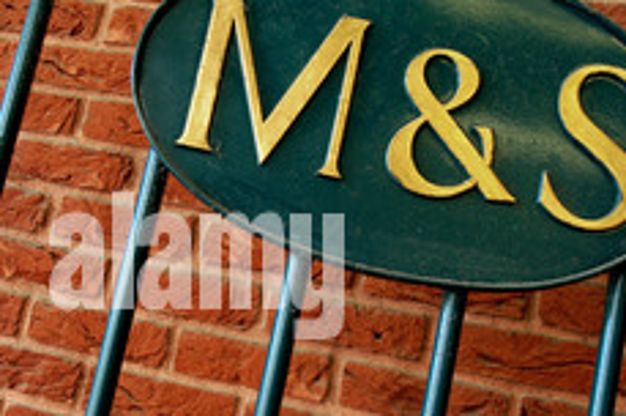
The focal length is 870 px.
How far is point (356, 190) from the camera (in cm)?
107.2
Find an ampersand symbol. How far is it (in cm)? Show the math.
Pixel: (446, 135)
Edge pixels: (427, 50), (457, 192)
Size in the image = sqrt((457 - 427)**2 + (192 - 50)**2) = 145 px
True size ~ 18.0 cm
Distance from the camera = focal length * true size / size in the image = 870 * 18.0 / 145 = 108.0 cm
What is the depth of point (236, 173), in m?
1.089
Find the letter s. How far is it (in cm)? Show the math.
Pixel: (597, 149)
Edge pixels: (597, 64), (597, 231)
Size in the image = 231 - 64 = 167 px
True size ~ 20.5 cm
Distance from the camera = focal length * true size / size in the image = 870 * 20.5 / 167 = 106.8 cm
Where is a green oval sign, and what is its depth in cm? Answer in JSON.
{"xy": [414, 116], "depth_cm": 108.5}
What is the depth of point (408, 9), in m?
1.108
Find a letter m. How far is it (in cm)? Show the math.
Pixel: (291, 99)
Edge pixels: (198, 78), (354, 86)
Size in the image = sqrt((354 - 198)**2 + (86 - 78)**2) = 156 px
True size ~ 19.7 cm
Distance from the camera = focal length * true size / size in the image = 870 * 19.7 / 156 = 109.9 cm
